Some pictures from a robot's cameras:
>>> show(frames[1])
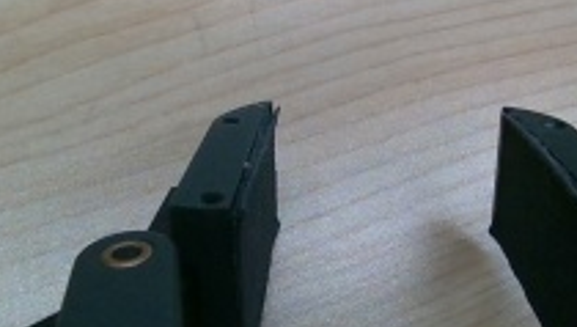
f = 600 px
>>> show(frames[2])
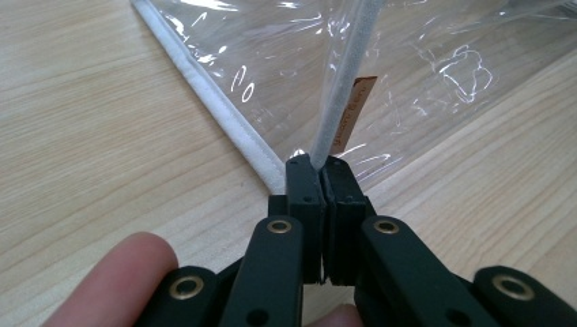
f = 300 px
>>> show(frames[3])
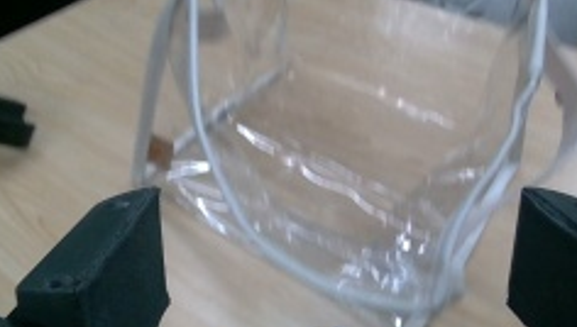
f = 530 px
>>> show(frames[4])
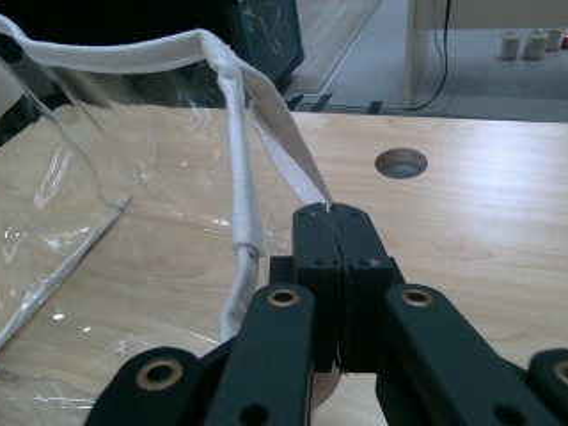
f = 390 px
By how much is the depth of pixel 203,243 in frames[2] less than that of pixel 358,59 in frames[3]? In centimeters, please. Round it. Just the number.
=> 43
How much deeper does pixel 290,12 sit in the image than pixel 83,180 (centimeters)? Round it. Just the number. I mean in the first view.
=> 2
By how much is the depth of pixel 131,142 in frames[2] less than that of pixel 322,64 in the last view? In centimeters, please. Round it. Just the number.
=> 190
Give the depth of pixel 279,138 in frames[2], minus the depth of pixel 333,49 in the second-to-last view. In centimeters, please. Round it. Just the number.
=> -43
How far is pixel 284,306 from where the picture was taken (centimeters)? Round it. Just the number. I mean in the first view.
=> 10
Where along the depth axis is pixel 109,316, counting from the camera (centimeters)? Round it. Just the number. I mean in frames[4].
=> 31
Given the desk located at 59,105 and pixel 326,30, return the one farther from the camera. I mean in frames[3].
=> pixel 326,30
